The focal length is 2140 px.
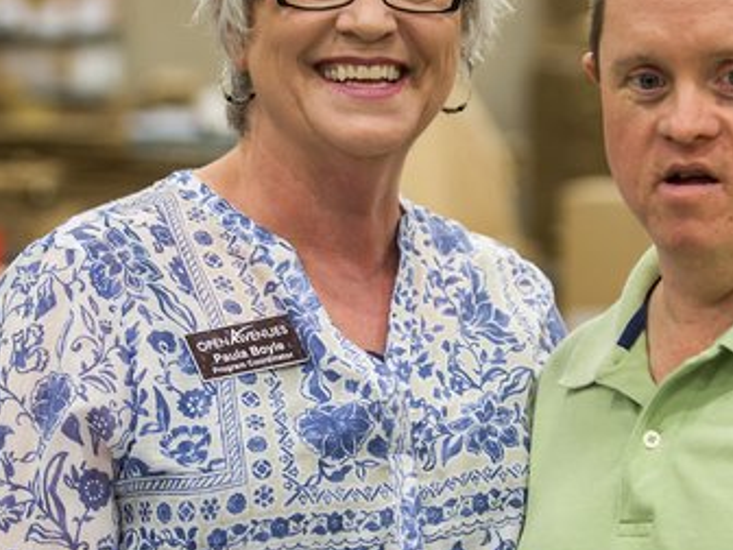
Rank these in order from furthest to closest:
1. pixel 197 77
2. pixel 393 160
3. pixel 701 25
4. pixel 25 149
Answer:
pixel 197 77 > pixel 25 149 > pixel 393 160 > pixel 701 25

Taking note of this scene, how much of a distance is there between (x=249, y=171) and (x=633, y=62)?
0.38 meters

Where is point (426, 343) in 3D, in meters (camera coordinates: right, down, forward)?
(0.05, 0.06, 1.78)

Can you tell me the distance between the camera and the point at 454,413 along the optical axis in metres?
1.74

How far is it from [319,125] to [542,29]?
318 inches

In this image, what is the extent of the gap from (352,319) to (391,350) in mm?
47

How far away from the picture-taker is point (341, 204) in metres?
1.78

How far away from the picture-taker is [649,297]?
5.66 feet

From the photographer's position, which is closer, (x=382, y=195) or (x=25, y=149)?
(x=382, y=195)

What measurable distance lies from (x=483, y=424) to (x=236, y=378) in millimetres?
224

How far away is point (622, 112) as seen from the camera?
1.57 m

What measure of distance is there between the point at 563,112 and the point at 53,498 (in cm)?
696

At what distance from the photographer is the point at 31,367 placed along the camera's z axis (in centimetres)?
159

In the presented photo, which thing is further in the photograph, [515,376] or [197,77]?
[197,77]

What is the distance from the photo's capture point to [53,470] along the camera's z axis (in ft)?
5.18

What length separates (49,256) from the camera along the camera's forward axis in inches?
64.5

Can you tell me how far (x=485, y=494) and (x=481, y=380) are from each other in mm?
106

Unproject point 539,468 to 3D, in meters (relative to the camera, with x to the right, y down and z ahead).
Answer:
(0.14, 0.16, 1.73)

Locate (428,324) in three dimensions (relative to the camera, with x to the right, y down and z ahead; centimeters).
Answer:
(5, 4, 180)

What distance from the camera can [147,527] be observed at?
1619mm

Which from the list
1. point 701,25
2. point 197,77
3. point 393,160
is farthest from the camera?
point 197,77

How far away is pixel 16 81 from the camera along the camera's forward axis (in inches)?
386

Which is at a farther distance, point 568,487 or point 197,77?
point 197,77
